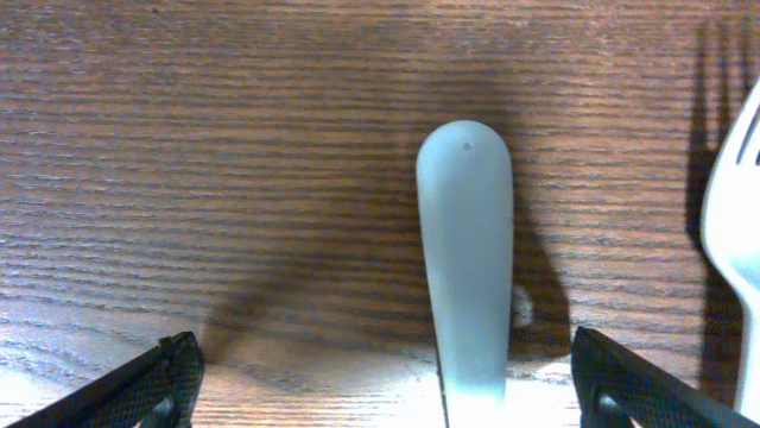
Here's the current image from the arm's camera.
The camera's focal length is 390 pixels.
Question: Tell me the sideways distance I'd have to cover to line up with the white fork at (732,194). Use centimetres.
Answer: right 8.6 centimetres

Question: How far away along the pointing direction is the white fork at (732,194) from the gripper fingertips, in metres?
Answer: 0.015 metres

